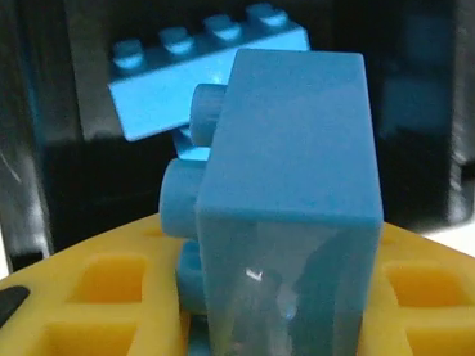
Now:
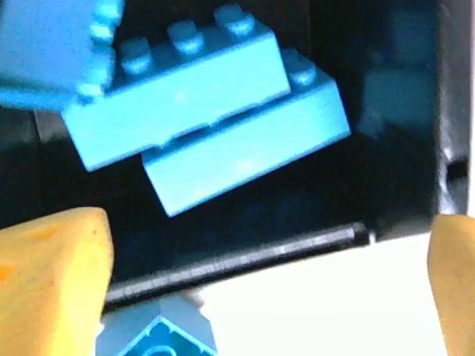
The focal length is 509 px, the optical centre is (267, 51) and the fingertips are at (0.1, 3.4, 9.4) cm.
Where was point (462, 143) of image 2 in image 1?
[472, 148]
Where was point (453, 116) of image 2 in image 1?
[465, 124]
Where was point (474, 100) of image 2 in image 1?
out of view
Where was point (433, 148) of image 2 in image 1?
[446, 150]
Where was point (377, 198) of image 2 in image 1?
[391, 198]
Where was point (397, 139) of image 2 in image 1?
[411, 142]
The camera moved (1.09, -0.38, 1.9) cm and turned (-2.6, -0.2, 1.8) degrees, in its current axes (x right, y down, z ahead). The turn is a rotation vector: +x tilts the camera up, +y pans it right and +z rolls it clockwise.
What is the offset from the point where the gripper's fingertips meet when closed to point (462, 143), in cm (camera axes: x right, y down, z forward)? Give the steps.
In image 1: (472, 148)
Lens distortion: small
Corrected for the turn = (472, 148) rotated by (2.6, 0.2, -1.8) degrees = (475, 118)
Shift in y = 118 - 143 = -25 px
Pixels from centre = 118 - 51 = 67 px
Depth = (focal length * move down - pixels from centre * move ahead) / shift = (509 * (-0.38) - 67 * 1.9) / (-25) = (-193.42 - 127.3) / (-25) = -320.72 / (-25) = 12.8 cm
Right of the camera = (x - centre x) * depth / focal length = (462 - 267) * 12.8 / 509 = 4.9 cm
Down from the camera = (y - centre y) * depth / focal length = (143 - 51) * 12.8 / 509 = 2.3 cm
From the fingertips = (right, down, depth) - fingertips = (4.9, 2.3, 12.8) - (0.1, 3.4, 9.4) = (4.8, -1.1, 3.4) cm
If I closed now, would that point be between the fingertips? no
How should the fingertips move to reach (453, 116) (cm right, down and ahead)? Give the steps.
In image 1: (465, 124)
Lens distortion: small
Corrected for the turn = (465, 124) rotated by (2.6, 0.2, -1.8) degrees = (468, 94)
Shift in y = 94 - 116 = -22 px
Pixels from centre = 94 - 51 = 43 px
Depth = (focal length * move down - pixels from centre * move ahead) / shift = (509 * (-0.38) - 43 * 1.9) / (-22) = (-193.42 - 81.7) / (-22) = -275.12 / (-22) = 12.5 cm
Right of the camera = (x - centre x) * depth / focal length = (453 - 267) * 12.5 / 509 = 4.6 cm
Down from the camera = (y - centre y) * depth / focal length = (116 - 51) * 12.5 / 509 = 1.6 cm
From the fingertips = (right, down, depth) - fingertips = (4.6, 1.6, 12.5) - (0.1, 3.4, 9.4) = (4.5, -1.8, 3.1) cm
If I closed now, would that point be between the fingertips? no
